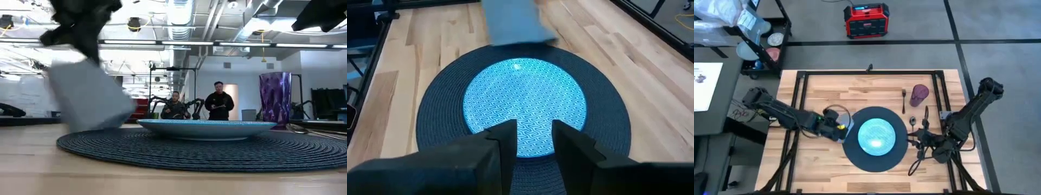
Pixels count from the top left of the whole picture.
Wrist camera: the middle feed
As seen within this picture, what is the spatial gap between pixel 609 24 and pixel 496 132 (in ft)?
1.897

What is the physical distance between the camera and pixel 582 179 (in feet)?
0.223

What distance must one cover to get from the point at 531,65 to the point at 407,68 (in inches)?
10.89

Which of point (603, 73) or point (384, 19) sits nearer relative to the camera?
point (603, 73)

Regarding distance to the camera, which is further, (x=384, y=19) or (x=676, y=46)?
(x=384, y=19)

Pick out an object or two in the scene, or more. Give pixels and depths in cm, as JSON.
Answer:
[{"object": "plate", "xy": [523, 100], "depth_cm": 31.7}]

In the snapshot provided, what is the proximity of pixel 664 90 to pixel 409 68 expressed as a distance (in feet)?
1.806

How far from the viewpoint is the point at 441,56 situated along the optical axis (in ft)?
1.363

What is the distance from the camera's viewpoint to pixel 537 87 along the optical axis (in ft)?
1.113

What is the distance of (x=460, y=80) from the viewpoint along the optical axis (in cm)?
36.2

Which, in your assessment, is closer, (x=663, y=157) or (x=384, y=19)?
(x=663, y=157)

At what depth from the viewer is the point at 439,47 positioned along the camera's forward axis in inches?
17.24

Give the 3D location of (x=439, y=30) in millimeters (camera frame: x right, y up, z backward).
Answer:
(-220, 187, -487)

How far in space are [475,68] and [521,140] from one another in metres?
0.203

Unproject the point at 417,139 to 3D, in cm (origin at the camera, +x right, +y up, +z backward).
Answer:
(-16.4, -6.7, -28.1)

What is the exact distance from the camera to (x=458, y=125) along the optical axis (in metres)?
0.295

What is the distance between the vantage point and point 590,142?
7.3 centimetres

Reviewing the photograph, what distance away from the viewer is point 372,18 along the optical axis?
1.805 feet
